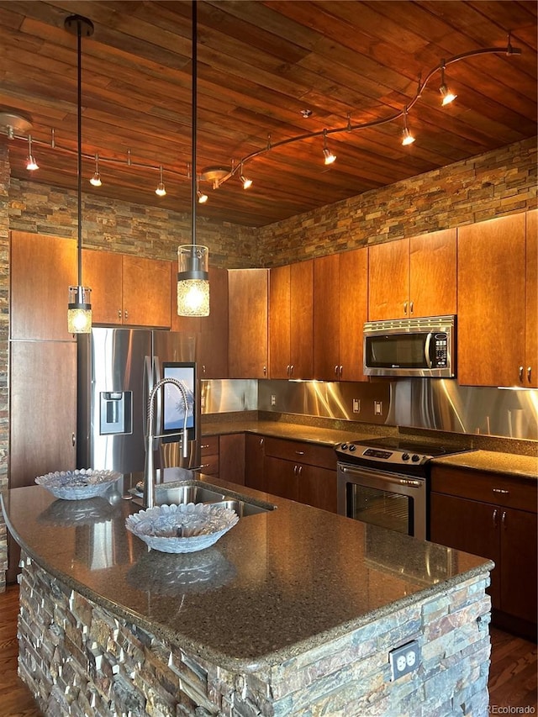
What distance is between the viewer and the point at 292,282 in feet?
17.0

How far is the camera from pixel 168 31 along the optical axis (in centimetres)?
248

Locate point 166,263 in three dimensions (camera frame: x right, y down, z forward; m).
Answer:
(-0.92, -0.86, 5.06)

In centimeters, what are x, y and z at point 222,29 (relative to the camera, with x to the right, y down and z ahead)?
(-21, -146, 248)

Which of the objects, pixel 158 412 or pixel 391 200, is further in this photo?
pixel 391 200

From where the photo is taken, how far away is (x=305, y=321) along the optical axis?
16.5 ft

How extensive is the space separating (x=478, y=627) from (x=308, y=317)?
3.46 m

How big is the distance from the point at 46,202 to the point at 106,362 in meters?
1.53

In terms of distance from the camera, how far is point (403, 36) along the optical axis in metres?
2.55

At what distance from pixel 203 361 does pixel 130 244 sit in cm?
128

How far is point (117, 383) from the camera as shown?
4.27 m

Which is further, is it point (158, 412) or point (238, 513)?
point (158, 412)

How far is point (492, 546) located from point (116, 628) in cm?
234

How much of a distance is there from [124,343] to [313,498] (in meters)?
1.94

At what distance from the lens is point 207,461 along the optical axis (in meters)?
5.00

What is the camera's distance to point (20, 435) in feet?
13.1

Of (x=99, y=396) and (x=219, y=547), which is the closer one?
(x=219, y=547)

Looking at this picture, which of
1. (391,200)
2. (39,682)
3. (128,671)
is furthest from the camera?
(391,200)

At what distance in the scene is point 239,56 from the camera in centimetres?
270

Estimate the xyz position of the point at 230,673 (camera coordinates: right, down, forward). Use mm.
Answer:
(-91, 748, 1329)

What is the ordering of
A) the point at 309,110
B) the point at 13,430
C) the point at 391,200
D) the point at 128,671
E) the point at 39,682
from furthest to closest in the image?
1. the point at 391,200
2. the point at 13,430
3. the point at 309,110
4. the point at 39,682
5. the point at 128,671

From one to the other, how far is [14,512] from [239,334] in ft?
10.7

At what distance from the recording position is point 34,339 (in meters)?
4.06
